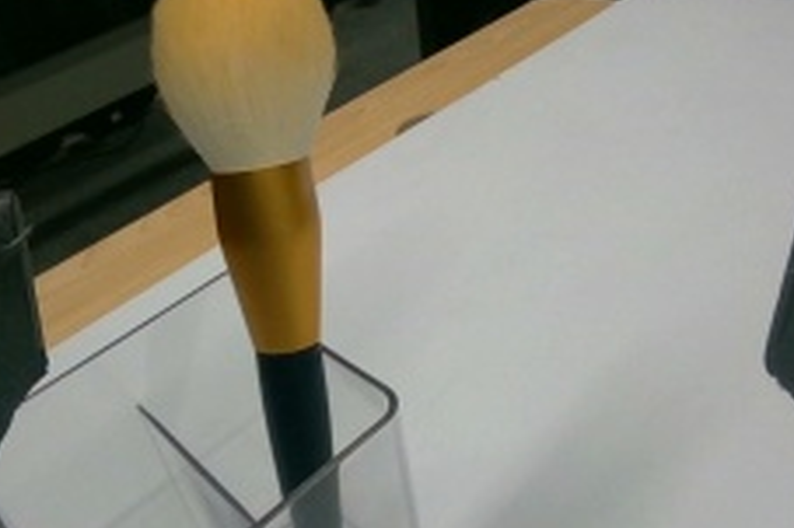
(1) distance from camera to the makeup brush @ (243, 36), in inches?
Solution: 6.2
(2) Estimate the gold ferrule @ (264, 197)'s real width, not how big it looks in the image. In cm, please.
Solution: 2.1
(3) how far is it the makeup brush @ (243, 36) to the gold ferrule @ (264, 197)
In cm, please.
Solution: 3.5
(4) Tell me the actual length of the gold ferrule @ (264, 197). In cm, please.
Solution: 4.4
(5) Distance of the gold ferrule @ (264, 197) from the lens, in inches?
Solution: 6.8
